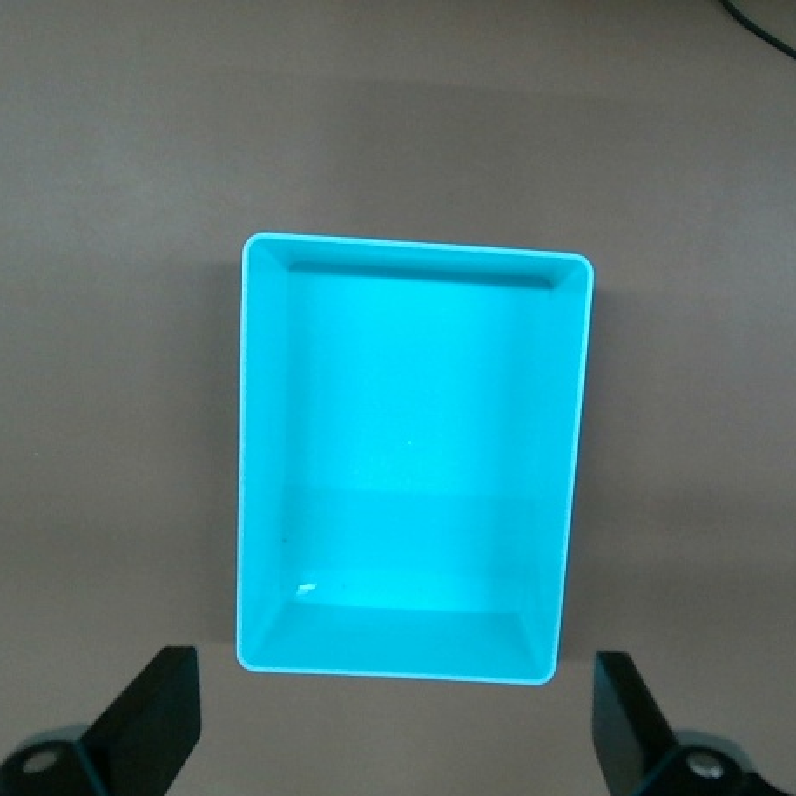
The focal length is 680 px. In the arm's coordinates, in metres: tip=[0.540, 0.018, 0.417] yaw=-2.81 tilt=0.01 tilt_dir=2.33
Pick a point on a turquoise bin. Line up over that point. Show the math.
Turquoise bin: at (413, 373)
Where the gripper would land: (426, 431)
Gap right in the image ≈ -0.009 m
Gap up in the image ≈ 0.048 m
Image right, in the arm's axes = (cos(yaw), sin(yaw)) = (cos(-2.81), sin(-2.81)) = (-0.946, -0.326)
Image up, in the arm's axes = (-sin(yaw), cos(yaw)) = (0.326, -0.946)
Move = gap right × image right + gap up × image up = -0.009 × (-0.946, -0.326) + 0.048 × (0.326, -0.946) = (0.024, -0.042) m
New position = tip + move = (0.540, 0.018) + (0.024, -0.042) = (0.564, -0.024) m
Length of the move = √(0.024² + (-0.042)²) = 0.048 m
Lined up to begin with (within 0.02 m)? 0.048 ≥ 0.02, so no
